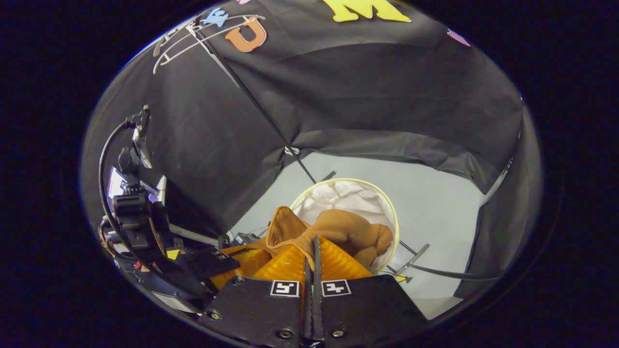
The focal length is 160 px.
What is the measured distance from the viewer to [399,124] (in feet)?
2.34

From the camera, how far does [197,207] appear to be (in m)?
1.03

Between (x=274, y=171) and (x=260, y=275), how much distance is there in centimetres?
128.2

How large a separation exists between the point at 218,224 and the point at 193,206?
313mm

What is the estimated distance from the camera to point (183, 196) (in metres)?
0.93

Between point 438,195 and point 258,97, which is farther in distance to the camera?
point 258,97

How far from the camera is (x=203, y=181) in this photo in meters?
1.05

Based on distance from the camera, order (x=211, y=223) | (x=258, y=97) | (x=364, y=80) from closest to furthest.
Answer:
(x=364, y=80)
(x=258, y=97)
(x=211, y=223)

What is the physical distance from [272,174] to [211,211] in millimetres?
680

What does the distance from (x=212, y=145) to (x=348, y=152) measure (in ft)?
3.42

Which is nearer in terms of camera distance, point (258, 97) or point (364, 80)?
point (364, 80)

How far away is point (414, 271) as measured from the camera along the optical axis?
43.9 centimetres

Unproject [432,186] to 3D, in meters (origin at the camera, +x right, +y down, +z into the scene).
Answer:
(0.681, 0.055, 0.672)

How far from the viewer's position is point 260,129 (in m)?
1.03

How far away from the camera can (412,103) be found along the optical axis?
54.7cm

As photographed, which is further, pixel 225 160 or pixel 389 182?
pixel 225 160

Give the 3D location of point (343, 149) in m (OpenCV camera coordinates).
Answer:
(0.223, -0.223, 1.030)

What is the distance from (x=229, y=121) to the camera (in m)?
0.92

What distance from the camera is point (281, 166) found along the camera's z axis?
4.215ft

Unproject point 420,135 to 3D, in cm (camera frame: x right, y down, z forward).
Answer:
(64.1, -28.1, 70.1)

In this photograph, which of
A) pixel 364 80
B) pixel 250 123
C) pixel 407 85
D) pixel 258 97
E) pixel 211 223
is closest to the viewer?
pixel 407 85

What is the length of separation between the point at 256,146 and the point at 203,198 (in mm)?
679

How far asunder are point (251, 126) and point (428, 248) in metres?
1.34
